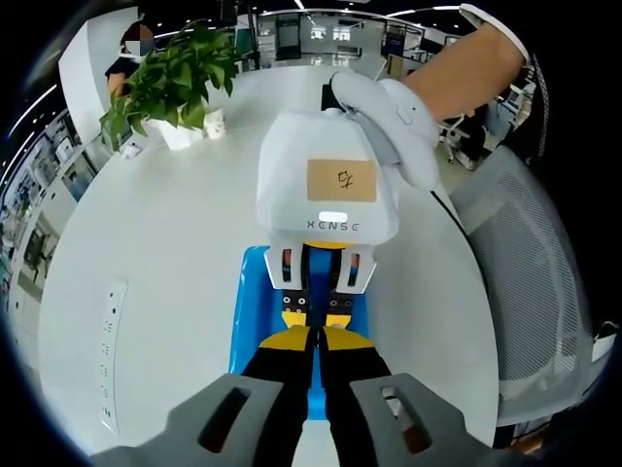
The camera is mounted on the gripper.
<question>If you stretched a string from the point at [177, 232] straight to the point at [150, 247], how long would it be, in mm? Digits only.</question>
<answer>62</answer>
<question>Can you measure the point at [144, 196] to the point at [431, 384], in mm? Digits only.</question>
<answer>615</answer>
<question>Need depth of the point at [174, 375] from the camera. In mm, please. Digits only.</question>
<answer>162</answer>
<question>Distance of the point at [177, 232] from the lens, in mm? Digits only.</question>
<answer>285</answer>
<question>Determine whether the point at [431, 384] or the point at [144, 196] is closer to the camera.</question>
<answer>point at [431, 384]</answer>
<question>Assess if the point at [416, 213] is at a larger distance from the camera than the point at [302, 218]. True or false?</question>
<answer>true</answer>
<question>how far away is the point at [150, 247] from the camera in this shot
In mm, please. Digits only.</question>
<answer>267</answer>
